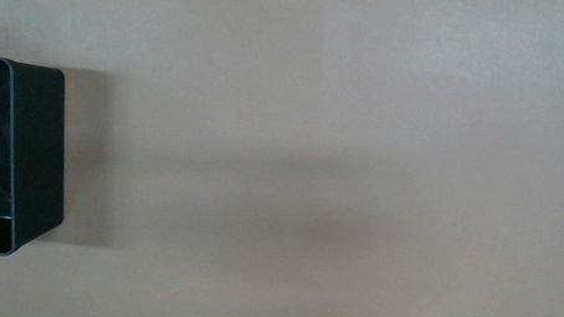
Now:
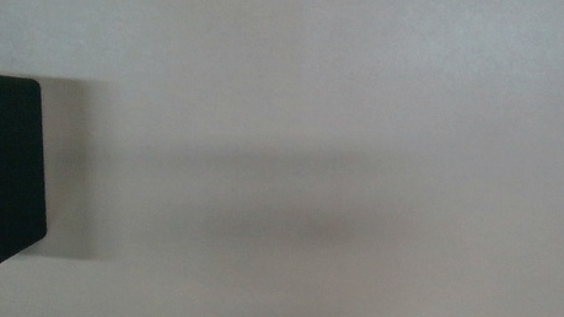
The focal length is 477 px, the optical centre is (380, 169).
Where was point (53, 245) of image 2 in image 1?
[69, 231]
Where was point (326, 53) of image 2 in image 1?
[344, 54]
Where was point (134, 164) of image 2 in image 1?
[152, 155]
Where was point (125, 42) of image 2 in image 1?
[150, 36]
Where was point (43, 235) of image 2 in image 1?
[60, 221]
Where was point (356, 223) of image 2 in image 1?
[367, 220]
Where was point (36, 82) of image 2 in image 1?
[60, 72]
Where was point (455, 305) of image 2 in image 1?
[460, 304]
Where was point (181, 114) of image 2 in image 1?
[200, 109]
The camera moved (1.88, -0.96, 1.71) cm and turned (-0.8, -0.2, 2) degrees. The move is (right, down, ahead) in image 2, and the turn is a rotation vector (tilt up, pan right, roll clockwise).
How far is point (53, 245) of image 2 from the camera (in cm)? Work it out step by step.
In image 1: (69, 231)
Lens distortion: small
With the camera's turn undone = (69, 231) rotated by (0.8, 0.2, -2) degrees = (74, 235)
Disparity in x = 74 - 53 = 21 px
Pixels from centre = 74 - 380 = -306 px
Depth = (focal length * move right - pixels from centre * move ahead) / disparity = (477 * 1.88 - (-306) * 1.71) / 21 = (896.76 - (-523.26)) / 21 = 1420.02 / 21 = 67.6 cm
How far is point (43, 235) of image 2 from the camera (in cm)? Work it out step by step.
In image 1: (60, 221)
Lens distortion: small
With the camera's turn undone = (60, 221) rotated by (0.8, 0.2, -2) degrees = (65, 225)
Disparity in x = 65 - 43 = 22 px
Pixels from centre = 65 - 380 = -315 px
Depth = (focal length * move right - pixels from centre * move ahead) / disparity = (477 * 1.88 - (-315) * 1.71) / 22 = (896.76 - (-538.65)) / 22 = 1435.41 / 22 = 65.2 cm
